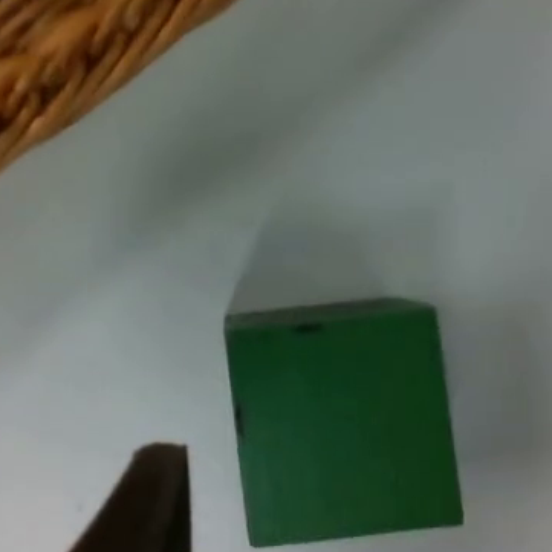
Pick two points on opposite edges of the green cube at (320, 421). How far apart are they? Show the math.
Real size: about 4.8 cm
Edge pixels: (235, 432), (448, 407)
Size in pixels = sqrt((448 - 235)^2 + (432 - 407)^2) = 214 px
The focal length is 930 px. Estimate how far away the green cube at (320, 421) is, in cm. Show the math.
Distance = focal length * real size / size in pixels = 930 * 4.8 / 214 = 20.9 cm
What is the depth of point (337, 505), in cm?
20.7
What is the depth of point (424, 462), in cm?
20.8
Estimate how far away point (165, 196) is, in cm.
25.6
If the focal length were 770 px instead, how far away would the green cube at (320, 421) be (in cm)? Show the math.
Distance = focal length * real size / size in pixels = 770 * 4.8 / 214 = 17.3 cm
